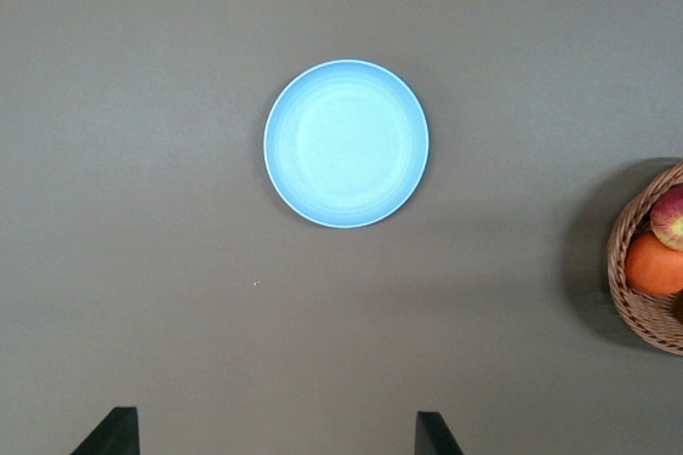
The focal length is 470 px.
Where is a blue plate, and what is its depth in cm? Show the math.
Position in the image: (347, 141)
Edge pixels: (346, 60), (346, 227)
Size in pixels = 227 − 60 = 167 px
Physical size ≈ 19.9 cm
Distance from the camera = focal length × physical size / size in pixels = 470 × 19.9 / 167 = 56.0 cm
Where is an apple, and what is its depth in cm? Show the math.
Position in the image: (671, 212)
Edge pixels: (670, 188), (670, 246)
Size in pixels = 246 − 188 = 58 px
Physical size ≈ 6.3 cm
Distance from the camera = focal length × physical size / size in pixels = 470 × 6.3 / 58 = 51.1 cm
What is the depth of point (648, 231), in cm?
53.8
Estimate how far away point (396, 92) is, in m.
0.559
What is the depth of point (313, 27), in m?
0.567
